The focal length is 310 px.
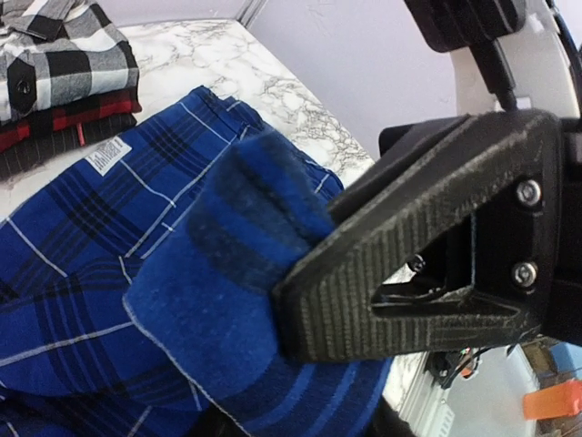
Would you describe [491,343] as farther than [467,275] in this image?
No

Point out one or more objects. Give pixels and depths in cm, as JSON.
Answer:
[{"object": "folded red-and-black shirt", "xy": [55, 123], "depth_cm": 20.6}]

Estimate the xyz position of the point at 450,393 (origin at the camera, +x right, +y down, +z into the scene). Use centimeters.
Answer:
(25.1, 27.5, 40.5)

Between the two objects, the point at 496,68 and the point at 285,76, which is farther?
the point at 285,76

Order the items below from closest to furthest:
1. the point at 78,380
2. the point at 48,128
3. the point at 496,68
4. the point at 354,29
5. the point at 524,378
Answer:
the point at 496,68, the point at 78,380, the point at 48,128, the point at 354,29, the point at 524,378

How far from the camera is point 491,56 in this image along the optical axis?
0.07 metres

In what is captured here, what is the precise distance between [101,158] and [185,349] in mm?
290

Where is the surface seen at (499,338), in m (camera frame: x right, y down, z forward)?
(0.050, 0.028, 0.061)

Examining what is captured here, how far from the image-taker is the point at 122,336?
0.553ft

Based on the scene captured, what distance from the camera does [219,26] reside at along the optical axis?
1.711 feet

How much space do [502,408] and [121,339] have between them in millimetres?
712

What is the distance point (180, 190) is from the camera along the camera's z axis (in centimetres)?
30.7

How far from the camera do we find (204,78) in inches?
16.55

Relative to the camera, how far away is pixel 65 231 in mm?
219

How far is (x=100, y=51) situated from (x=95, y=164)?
0.358 ft

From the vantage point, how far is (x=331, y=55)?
57.0 cm

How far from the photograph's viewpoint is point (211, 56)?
0.46 m

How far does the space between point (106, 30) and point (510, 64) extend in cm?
33.4
